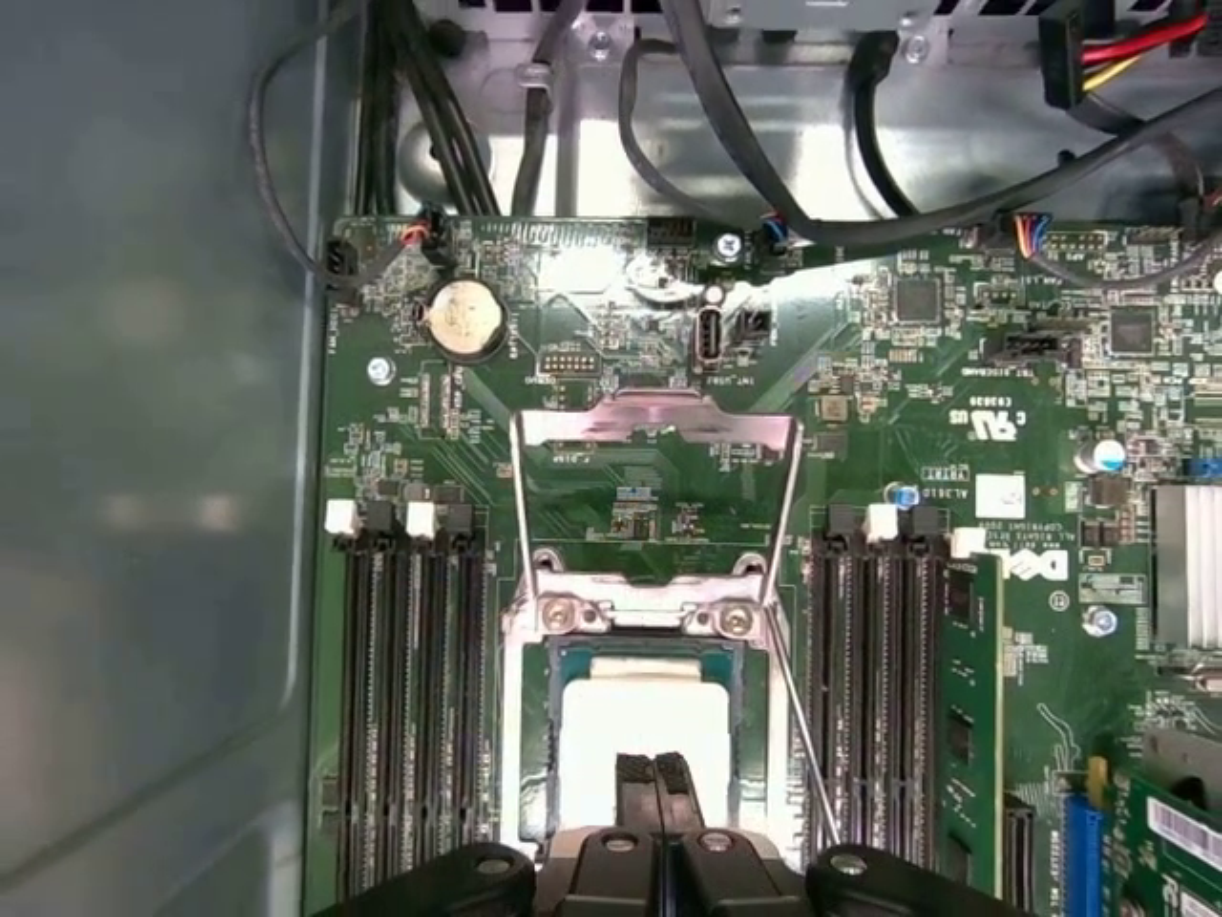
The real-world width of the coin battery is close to 1 inch.
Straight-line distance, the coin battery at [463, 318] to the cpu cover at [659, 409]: 2 inches.
